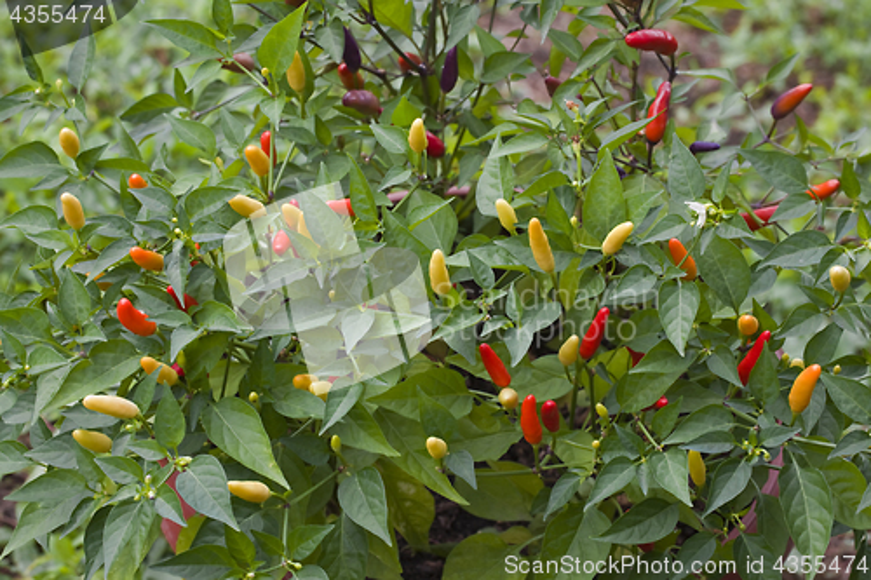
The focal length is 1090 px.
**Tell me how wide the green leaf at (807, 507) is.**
roughly 0.8 inches

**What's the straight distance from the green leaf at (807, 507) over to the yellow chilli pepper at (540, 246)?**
roughly 6.3 inches

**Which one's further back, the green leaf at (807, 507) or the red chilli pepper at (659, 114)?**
the red chilli pepper

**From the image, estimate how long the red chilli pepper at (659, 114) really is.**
roughly 1.3 inches

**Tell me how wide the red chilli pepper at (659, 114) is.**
roughly 0.4 inches

